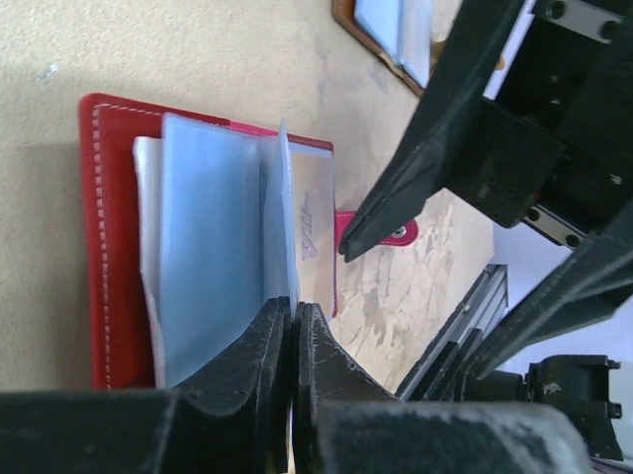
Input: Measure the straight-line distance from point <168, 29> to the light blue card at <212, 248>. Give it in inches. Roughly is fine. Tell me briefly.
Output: The real-world distance between point <168, 29> and the light blue card at <212, 248> is approximately 3 inches.
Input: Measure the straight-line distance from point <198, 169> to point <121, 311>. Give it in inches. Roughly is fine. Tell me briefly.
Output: The real-world distance between point <198, 169> and point <121, 311> is approximately 2 inches.
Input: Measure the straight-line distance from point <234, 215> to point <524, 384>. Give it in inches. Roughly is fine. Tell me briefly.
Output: The real-world distance between point <234, 215> and point <524, 384> is approximately 15 inches.
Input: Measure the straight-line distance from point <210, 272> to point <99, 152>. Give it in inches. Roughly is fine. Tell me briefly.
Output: The real-world distance between point <210, 272> and point <99, 152> is approximately 2 inches.
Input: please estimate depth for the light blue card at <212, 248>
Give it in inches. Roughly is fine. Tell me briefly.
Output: Measured from the camera, the light blue card at <212, 248> is 5 inches away.
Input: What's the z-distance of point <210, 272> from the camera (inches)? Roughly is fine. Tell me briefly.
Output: Measured from the camera, point <210, 272> is 5 inches away.
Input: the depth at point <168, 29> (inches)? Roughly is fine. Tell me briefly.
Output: Point <168, 29> lies at roughly 6 inches from the camera.
